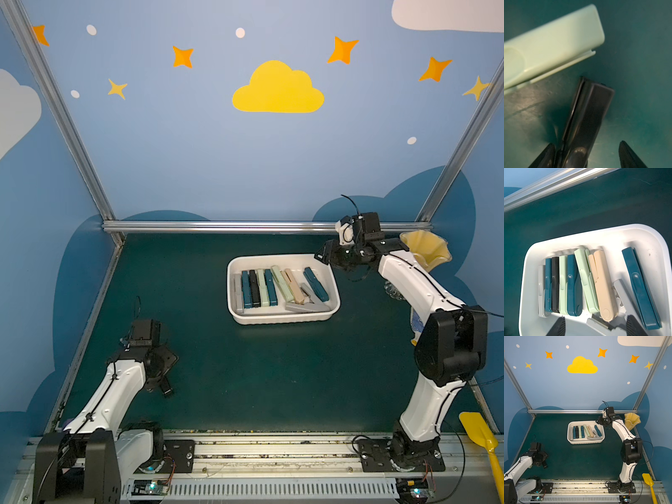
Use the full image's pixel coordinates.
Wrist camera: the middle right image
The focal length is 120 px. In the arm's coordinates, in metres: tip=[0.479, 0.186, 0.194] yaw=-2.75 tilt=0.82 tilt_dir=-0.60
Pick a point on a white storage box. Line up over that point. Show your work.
White storage box: at (664, 243)
Spot straight below the gripper: (633, 303)
Error right in the image ≈ 0.058 m
Error up in the image ≈ 0.088 m
Image right, in the arm's axes = (cos(yaw), sin(yaw)) = (cos(-2.75), sin(-2.75)) = (-0.924, -0.382)
Image up, in the arm's axes = (-sin(yaw), cos(yaw)) = (0.382, -0.924)
Move = error right × image right + error up × image up = 0.058 × (-0.924, -0.382) + 0.088 × (0.382, -0.924) = (-0.020, -0.103) m
New position = tip + move = (0.479, 0.186) + (-0.020, -0.103) = (0.459, 0.083) m
Distance to move = √((-0.020)² + (-0.103)²) = 0.105 m
Lined up before moving (within 0.02 m)? 0.105 ≥ 0.02, so no
